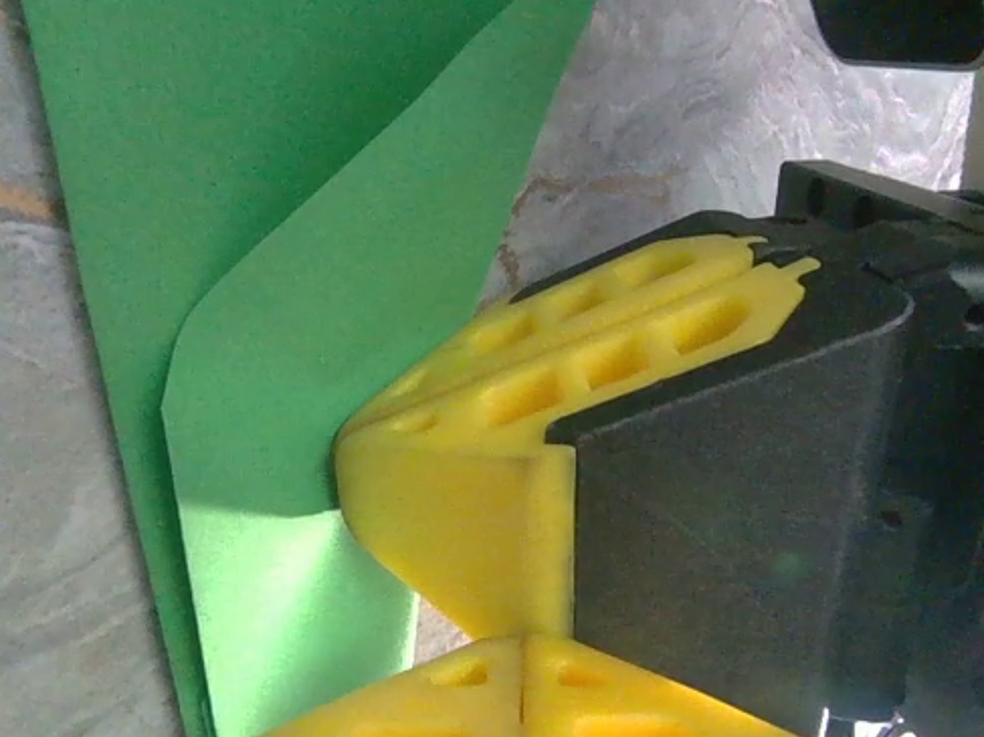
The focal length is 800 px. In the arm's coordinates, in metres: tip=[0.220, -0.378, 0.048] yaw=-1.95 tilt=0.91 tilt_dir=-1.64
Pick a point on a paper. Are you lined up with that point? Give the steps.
Paper: at (314, 200)
Spot straight below the gripper: (333, 596)
Gap right in the image ~ -0.002 m
Gap up in the image ~ 0.055 m
Image right, in the arm's axes = (cos(yaw), sin(yaw)) = (cos(-1.95), sin(-1.95)) = (-0.370, -0.929)
Image up, in the arm's axes = (-sin(yaw), cos(yaw)) = (0.929, -0.370)
Move = gap right * image right + gap up * image up = -0.002 * (-0.370, -0.929) + 0.055 * (0.929, -0.370) = (0.052, -0.018) m
New position = tip + move = (0.220, -0.378) + (0.052, -0.018) = (0.272, -0.396) m
Length of the move = sqrt(0.052**2 + (-0.018)**2) = 0.055 m
Lined up (within 0.02 m)? 0.055 >= 0.02, so no
